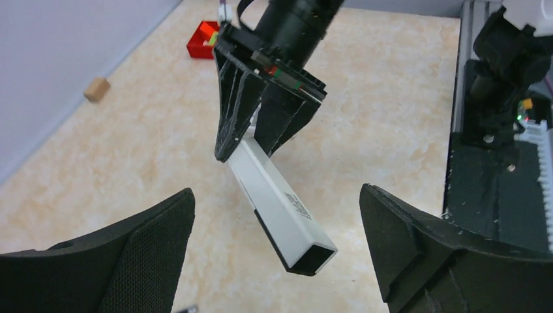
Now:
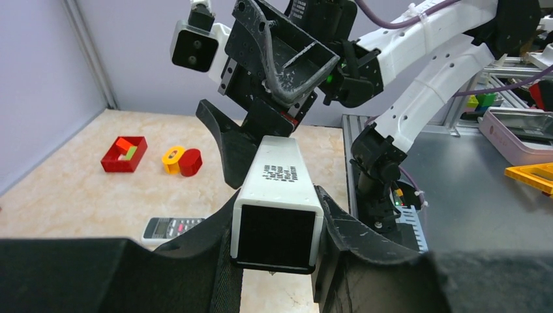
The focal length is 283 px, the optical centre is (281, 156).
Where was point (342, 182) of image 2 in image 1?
[448, 85]
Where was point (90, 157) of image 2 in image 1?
[177, 42]
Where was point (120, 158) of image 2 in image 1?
[204, 44]
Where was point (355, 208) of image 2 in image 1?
[461, 118]
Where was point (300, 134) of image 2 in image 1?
[403, 25]
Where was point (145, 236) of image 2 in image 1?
hidden
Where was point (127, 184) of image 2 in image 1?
[211, 70]
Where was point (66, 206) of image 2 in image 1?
[159, 87]
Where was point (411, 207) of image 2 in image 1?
[542, 123]
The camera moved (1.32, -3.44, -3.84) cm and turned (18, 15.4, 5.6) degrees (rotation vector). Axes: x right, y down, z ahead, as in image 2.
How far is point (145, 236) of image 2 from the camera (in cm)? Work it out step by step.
Same point in image 1: hidden, so can't triangulate
Depth by eye ≈ 48.5 cm
